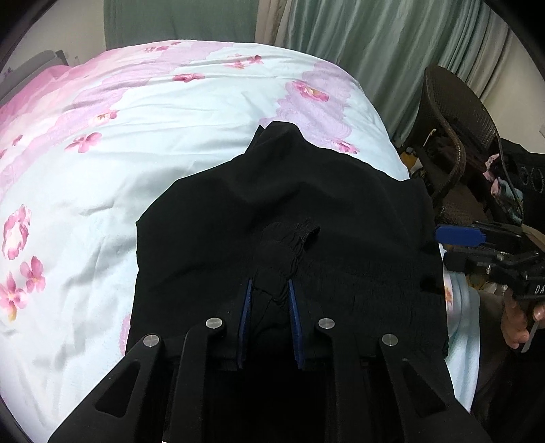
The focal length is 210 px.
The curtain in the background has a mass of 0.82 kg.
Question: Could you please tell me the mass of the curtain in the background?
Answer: The curtain in the background has a mass of 0.82 kg.

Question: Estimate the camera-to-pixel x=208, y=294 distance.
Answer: 13.8 centimetres

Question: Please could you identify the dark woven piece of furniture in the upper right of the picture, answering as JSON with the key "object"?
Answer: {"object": "wicker chair"}

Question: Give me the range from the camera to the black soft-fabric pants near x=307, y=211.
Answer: 19.6 centimetres

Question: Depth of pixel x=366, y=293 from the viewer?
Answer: 15.6 centimetres

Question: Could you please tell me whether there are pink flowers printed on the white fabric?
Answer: Yes, there are pink flowers printed on the white fabric.

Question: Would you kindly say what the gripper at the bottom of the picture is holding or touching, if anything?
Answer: The gripper is touching a piece of black fabric.

